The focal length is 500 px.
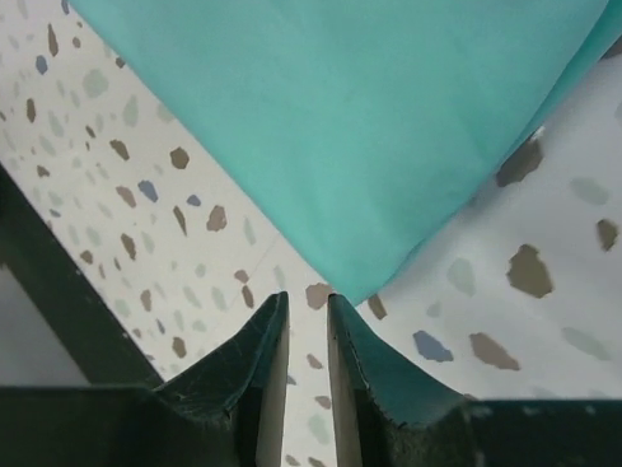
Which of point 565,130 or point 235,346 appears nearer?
point 235,346

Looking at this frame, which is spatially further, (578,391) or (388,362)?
(578,391)

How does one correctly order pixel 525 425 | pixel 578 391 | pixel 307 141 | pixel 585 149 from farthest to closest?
pixel 307 141
pixel 578 391
pixel 585 149
pixel 525 425

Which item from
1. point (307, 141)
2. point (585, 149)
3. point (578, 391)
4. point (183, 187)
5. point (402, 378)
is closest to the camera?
point (402, 378)

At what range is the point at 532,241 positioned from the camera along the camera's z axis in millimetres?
170

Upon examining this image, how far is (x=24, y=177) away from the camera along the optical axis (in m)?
0.410

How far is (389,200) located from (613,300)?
0.082 meters

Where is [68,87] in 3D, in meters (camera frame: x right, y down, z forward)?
(-0.156, -0.094, 0.321)

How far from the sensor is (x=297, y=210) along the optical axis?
0.732 ft

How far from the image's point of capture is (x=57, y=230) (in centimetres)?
40.6

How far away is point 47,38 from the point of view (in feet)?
1.039

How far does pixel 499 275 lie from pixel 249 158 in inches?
4.65

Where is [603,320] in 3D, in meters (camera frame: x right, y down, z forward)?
(0.097, 0.029, 0.163)

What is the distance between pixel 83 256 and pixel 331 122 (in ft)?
0.912

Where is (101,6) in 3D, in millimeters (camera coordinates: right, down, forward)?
(-105, -113, 250)

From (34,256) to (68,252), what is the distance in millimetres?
59

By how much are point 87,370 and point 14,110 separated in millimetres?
233

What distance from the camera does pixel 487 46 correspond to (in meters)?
0.147

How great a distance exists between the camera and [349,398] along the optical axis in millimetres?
77

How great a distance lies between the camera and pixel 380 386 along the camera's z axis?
79 millimetres

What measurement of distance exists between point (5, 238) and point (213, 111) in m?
0.348

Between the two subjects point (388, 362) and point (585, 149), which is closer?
point (388, 362)

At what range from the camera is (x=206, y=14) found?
0.216 m
